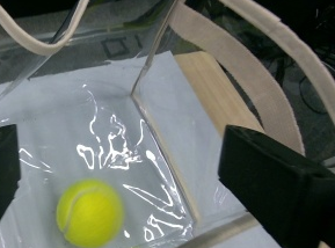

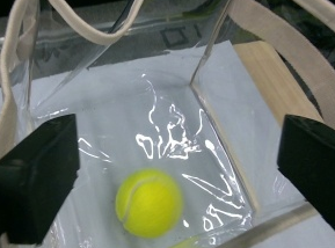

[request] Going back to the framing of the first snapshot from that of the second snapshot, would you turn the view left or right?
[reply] right
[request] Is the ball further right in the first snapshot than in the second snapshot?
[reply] no
